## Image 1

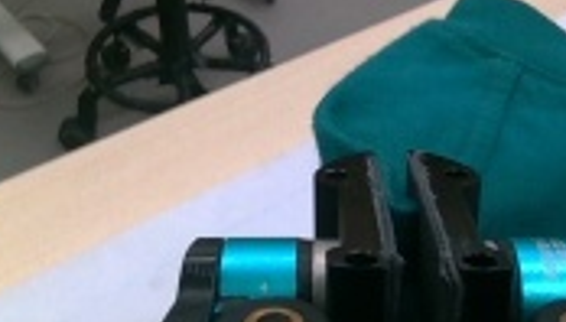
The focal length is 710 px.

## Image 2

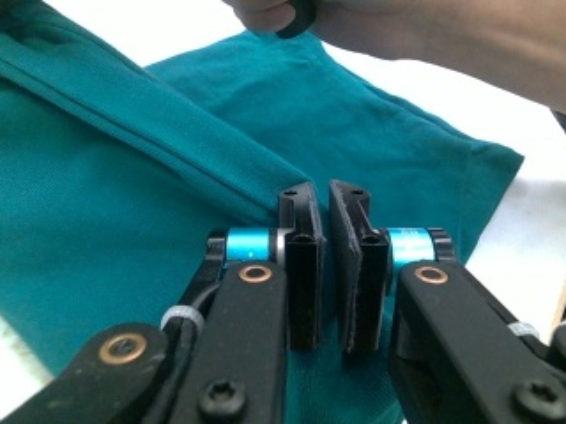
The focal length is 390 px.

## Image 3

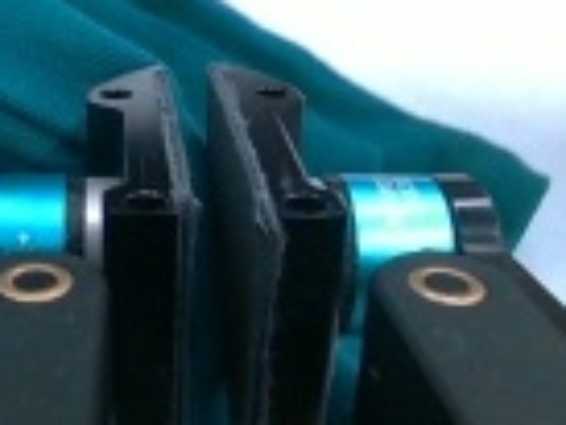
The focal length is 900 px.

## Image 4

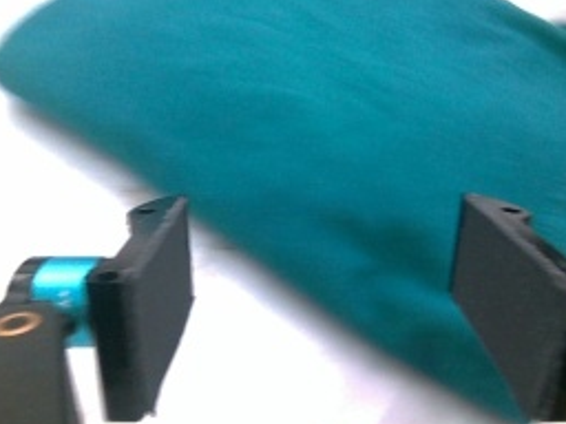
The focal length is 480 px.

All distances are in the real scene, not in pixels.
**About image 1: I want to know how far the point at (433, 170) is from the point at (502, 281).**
29 mm.

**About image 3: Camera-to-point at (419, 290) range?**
75 mm.

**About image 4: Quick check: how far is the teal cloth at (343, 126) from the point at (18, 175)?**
123 mm.

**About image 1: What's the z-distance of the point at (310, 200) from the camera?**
317 mm.

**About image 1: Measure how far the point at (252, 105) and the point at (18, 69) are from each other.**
1122 mm.

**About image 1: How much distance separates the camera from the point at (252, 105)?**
398 mm.

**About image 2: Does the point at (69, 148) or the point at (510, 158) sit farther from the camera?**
The point at (510, 158).

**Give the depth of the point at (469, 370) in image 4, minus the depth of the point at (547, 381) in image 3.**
72 mm.

